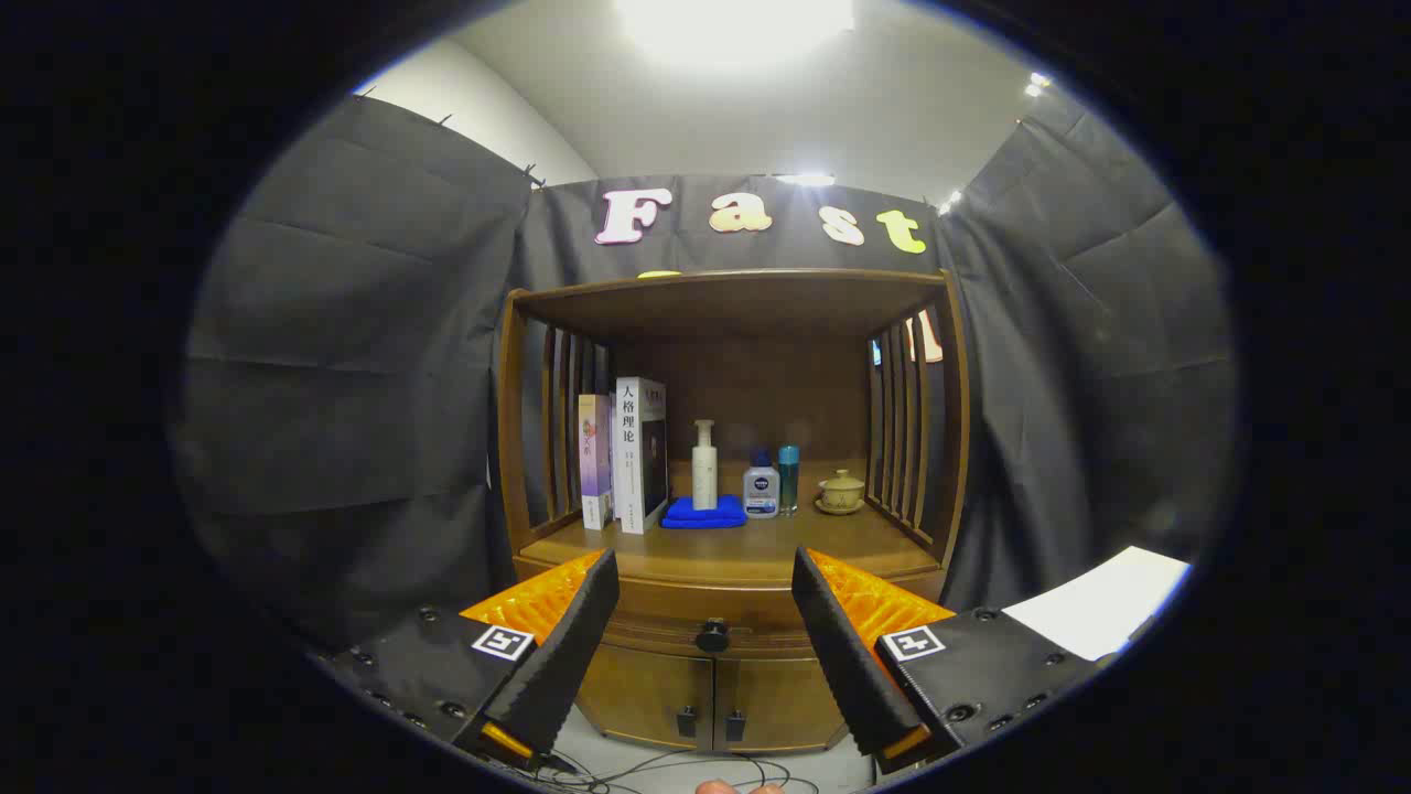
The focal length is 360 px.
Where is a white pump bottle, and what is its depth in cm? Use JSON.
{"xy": [702, 455], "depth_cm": 61.0}
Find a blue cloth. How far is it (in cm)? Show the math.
Position in the image: (728, 516)
Endpoints: (667, 511), (743, 511)
Apparent size = 743 - 667 = 76 px
Actual size ≈ 12.2 cm
Distance = focal length × actual size / apparent size = 360 × 12.2 / 76 = 57.8 cm
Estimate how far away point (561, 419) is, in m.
0.54
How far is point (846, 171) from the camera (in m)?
2.10
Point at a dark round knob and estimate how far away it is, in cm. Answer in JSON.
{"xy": [712, 641], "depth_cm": 32.1}
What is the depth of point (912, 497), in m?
0.47
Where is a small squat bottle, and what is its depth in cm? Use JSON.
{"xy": [762, 478], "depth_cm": 58.3}
